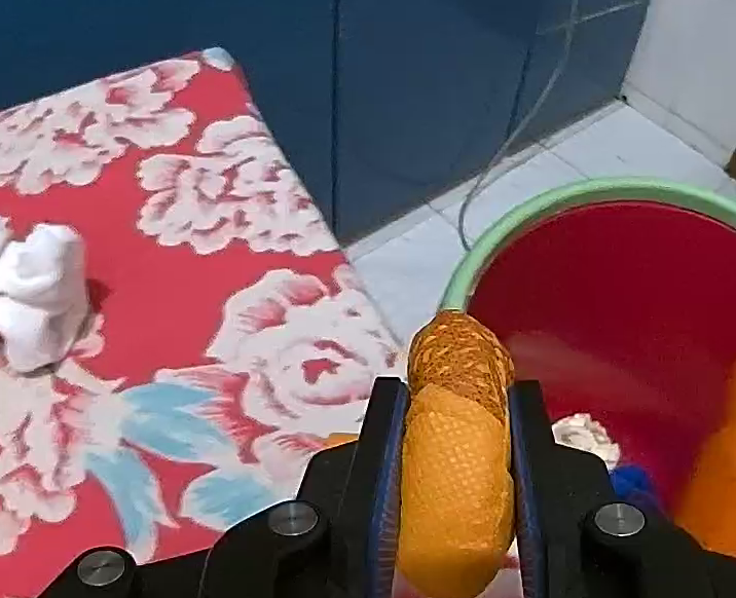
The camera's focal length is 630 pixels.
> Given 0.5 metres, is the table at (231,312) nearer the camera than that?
Yes.
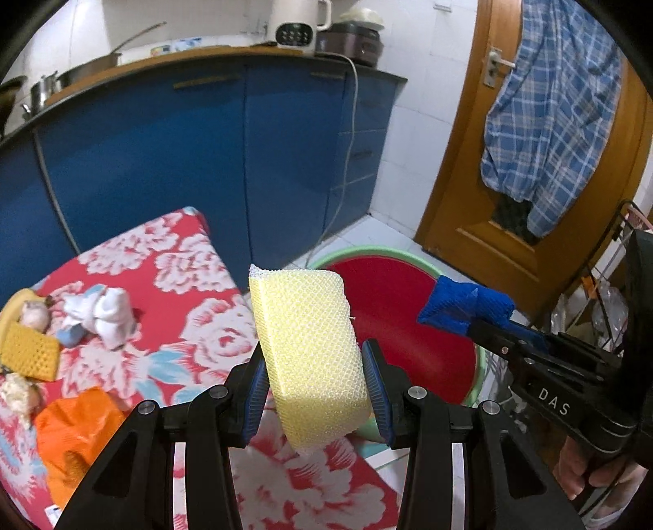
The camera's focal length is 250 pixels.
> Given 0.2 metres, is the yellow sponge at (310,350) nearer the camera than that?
Yes.
